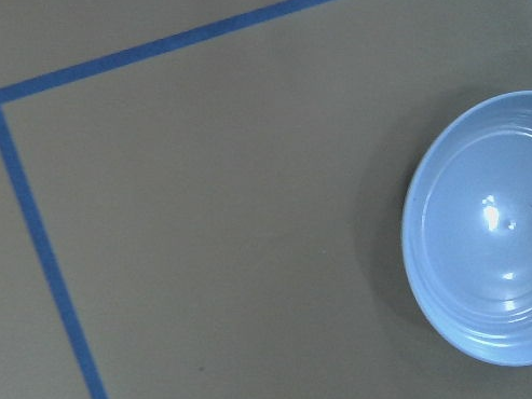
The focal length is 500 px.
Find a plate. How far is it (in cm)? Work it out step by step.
Pixel: (493, 224)
Opposite edges: (493, 98), (493, 362)
Size in the image = 362 − 98 = 264 px
Real size ≈ 19.1 cm
Depth = focal length × real size ÷ size in the image = 500 × 19.1 ÷ 264 = 36.2 cm
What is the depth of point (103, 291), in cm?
33.4
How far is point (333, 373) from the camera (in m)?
0.367
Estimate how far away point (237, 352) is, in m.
0.353
